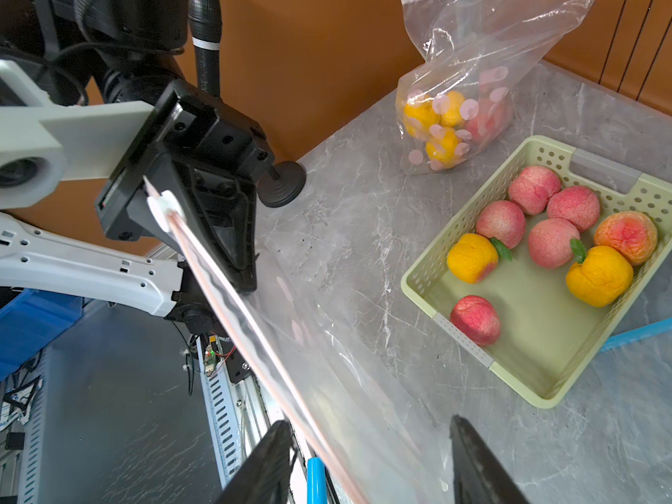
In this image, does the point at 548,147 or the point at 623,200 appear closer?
the point at 623,200

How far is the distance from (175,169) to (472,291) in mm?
397

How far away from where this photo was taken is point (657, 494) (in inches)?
10.97

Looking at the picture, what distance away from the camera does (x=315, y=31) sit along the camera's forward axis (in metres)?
0.64

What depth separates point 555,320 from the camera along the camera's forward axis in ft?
1.25

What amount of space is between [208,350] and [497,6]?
643 mm

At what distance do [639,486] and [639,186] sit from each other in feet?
1.02

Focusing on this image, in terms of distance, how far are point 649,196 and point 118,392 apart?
2.871ft

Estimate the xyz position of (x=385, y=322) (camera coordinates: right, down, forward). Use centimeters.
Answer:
(7.9, 10.1, 48.0)

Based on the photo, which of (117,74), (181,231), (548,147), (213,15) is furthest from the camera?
(213,15)

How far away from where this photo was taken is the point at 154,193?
18.9cm

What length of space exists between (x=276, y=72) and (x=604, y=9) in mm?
585

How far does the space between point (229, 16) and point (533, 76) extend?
1.887 ft

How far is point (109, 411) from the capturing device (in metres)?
0.61

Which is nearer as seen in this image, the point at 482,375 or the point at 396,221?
the point at 482,375

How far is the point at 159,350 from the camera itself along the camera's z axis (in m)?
0.63

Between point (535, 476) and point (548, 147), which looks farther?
point (548, 147)

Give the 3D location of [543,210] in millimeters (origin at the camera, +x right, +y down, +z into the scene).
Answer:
(316, -58, 446)

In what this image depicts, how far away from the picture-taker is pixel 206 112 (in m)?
0.20

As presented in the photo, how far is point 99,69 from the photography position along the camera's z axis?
240mm

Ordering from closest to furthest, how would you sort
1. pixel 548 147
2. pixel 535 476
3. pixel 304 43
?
pixel 535 476 → pixel 548 147 → pixel 304 43

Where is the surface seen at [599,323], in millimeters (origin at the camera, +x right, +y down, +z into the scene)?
(330, 84, 359)

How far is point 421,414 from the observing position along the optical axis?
0.40 metres
